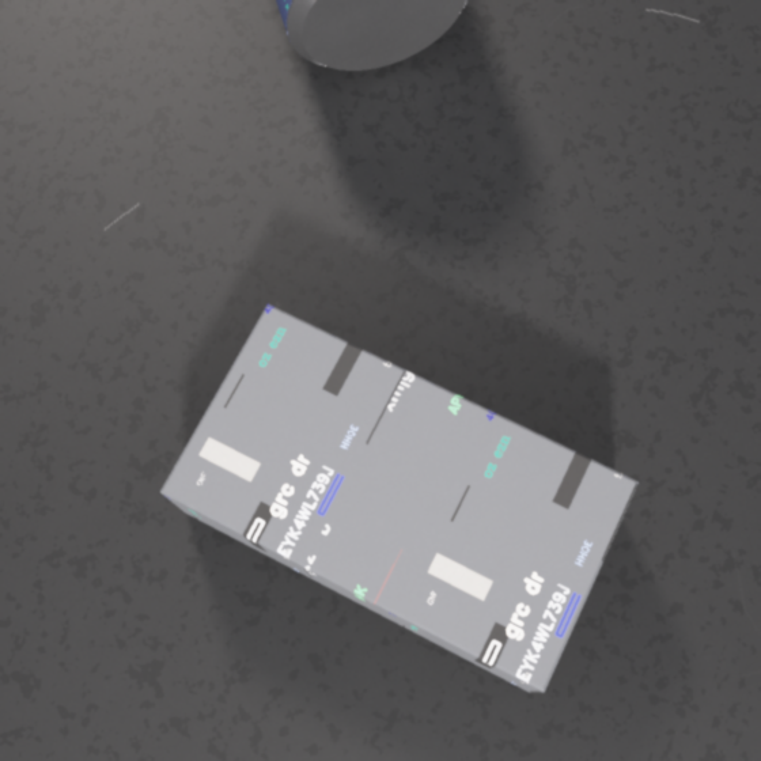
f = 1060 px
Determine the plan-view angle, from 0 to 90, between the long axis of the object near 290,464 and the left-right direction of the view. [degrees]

27°

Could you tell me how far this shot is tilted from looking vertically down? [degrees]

17°

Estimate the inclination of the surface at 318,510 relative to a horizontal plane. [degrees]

0°

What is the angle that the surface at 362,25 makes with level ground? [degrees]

90°

